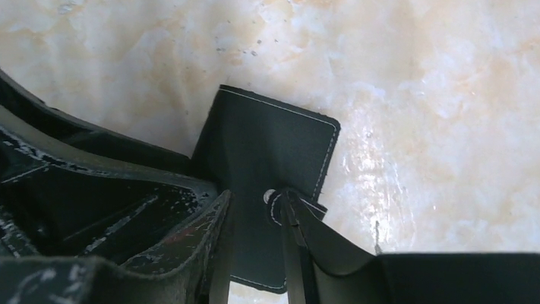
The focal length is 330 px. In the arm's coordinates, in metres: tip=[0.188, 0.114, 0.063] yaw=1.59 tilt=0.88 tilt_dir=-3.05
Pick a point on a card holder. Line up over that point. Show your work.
Card holder: at (265, 142)
Spot straight below the gripper: (266, 188)
Gap right in the image ≈ -0.001 m
Gap up in the image ≈ 0.026 m
Image right, in the arm's axes = (cos(yaw), sin(yaw)) = (cos(1.59), sin(1.59)) = (-0.019, 1.000)
Image up, in the arm's axes = (-sin(yaw), cos(yaw)) = (-1.000, -0.019)
Move = gap right * image right + gap up * image up = -0.001 * (-0.019, 1.000) + 0.026 * (-1.000, -0.019) = (-0.026, -0.001) m
Goal = tip + move = (0.188, 0.114) + (-0.026, -0.001) = (0.162, 0.113) m
Distance to move = sqrt((-0.026)^2 + (-0.001)^2) = 0.026 m
Lined up already (within 0.02 m)? 0.026 >= 0.02, so no
